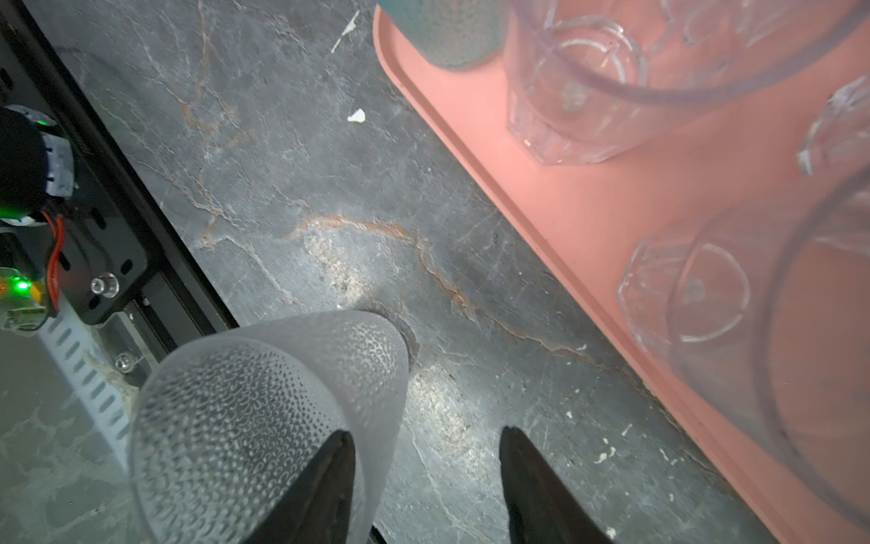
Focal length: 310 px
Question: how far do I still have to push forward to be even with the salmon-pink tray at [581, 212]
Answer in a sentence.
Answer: The forward offset of the salmon-pink tray at [581, 212] from the gripper's fingertips along the tool axis is 3.4 in.

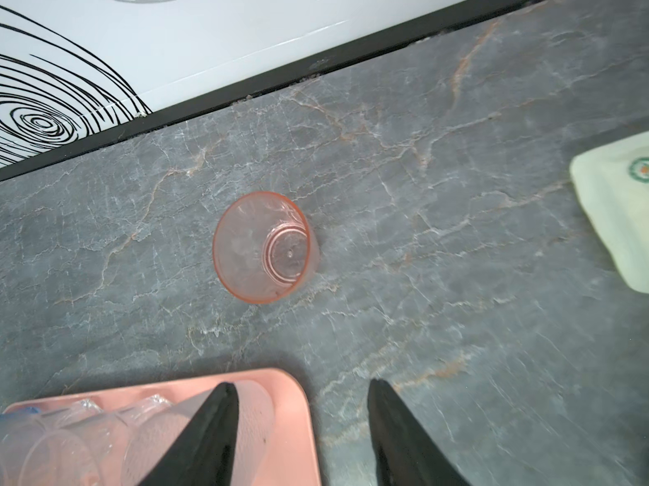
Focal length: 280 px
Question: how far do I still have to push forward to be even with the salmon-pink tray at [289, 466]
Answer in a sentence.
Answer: The forward offset of the salmon-pink tray at [289, 466] from the gripper's fingertips along the tool axis is 2.7 in.

